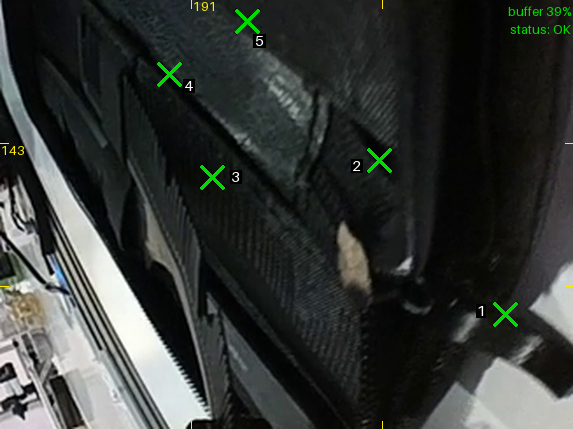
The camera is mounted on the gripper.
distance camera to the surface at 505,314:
8 centimeters
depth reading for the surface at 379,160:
7 centimeters
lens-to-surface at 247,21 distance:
8 centimeters
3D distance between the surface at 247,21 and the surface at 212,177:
4 centimeters
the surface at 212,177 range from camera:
12 centimeters
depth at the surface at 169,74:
12 centimeters
